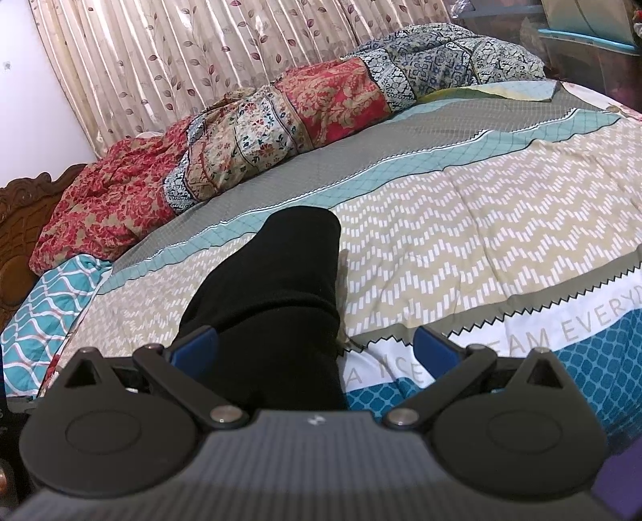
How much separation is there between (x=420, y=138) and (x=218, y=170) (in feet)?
1.630

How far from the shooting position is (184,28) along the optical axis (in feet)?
3.169

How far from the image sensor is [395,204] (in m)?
0.395

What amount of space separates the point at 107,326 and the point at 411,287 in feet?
1.925

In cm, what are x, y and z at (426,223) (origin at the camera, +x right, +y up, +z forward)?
(13.0, 4.0, 33.3)

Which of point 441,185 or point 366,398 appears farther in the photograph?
point 441,185

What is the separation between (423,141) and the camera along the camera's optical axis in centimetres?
51.0

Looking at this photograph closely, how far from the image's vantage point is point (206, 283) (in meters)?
0.322

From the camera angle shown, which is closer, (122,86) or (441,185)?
(441,185)

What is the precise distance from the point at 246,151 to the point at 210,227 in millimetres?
221

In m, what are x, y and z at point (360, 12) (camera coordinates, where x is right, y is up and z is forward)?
(0.203, 1.084, 0.986)

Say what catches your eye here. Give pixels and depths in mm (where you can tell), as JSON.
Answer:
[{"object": "pants", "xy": [281, 288], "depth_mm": 223}, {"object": "wooden headboard", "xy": [20, 224]}, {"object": "curtain", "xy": [180, 52], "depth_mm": 1036}, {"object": "bunched floral quilt", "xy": [281, 116], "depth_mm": 681}]

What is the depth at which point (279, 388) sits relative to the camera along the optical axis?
0.575 ft

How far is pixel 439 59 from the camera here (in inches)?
24.25

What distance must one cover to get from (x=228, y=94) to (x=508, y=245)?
40.81 inches

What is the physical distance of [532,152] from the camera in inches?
13.50

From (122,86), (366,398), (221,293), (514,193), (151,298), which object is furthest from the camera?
(122,86)

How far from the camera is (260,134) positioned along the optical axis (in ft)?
2.286
